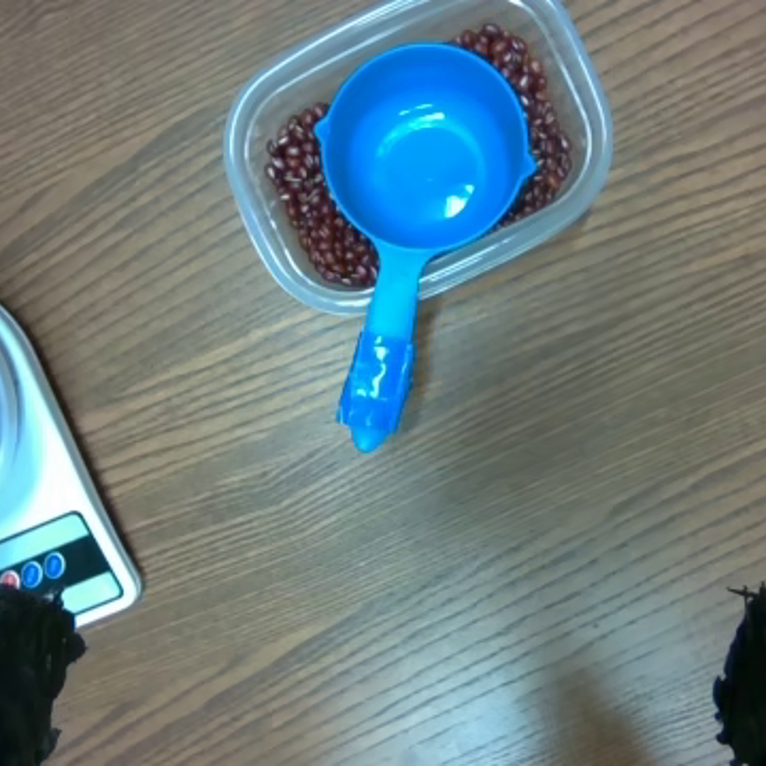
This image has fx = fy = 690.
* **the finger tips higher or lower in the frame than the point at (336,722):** Higher
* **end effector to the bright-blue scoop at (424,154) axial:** 27.0 centimeters
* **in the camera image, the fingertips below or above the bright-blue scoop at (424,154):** Below
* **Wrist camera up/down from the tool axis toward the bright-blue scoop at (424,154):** Up
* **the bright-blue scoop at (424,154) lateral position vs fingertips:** 0.8 centimeters to the right
